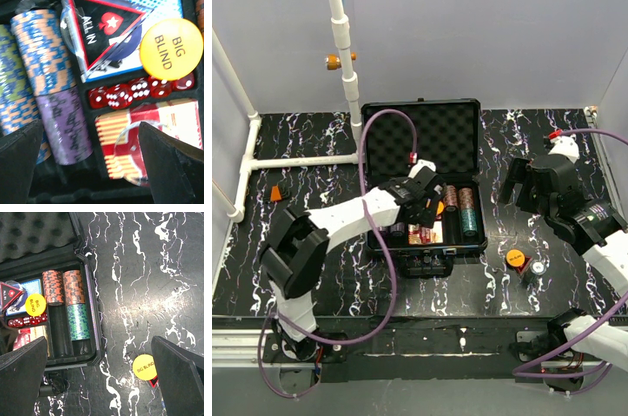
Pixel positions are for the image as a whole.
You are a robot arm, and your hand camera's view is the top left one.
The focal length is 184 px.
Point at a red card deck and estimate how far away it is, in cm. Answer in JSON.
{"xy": [170, 123], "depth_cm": 16.0}
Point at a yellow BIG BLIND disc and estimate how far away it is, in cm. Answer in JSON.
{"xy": [171, 49], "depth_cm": 14.6}
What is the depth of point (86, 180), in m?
0.201
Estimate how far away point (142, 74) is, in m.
0.166
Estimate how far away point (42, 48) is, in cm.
14.9
